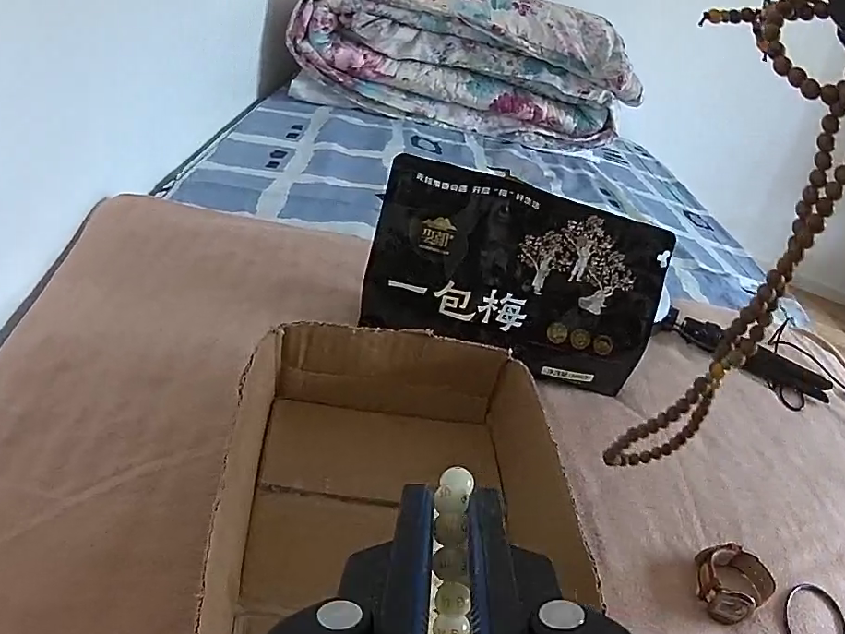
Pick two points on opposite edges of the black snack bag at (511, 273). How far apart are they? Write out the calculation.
Actual span ≈ 23.5 cm
Opposite edges: (373, 231), (653, 317)
Span in the image = √((653 - 373)² + (317 - 231)²) = 293 px
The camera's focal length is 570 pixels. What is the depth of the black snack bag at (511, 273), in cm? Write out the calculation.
Depth = focal length · actual span / span in the image = 570 · 23.5 / 293 = 45.7 cm
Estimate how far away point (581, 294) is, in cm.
45.0
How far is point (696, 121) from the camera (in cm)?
158.3
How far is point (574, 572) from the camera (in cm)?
26.7
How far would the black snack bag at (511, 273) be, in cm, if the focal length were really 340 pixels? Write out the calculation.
Depth = focal length · actual span / span in the image = 340 · 23.5 / 293 = 27.3 cm
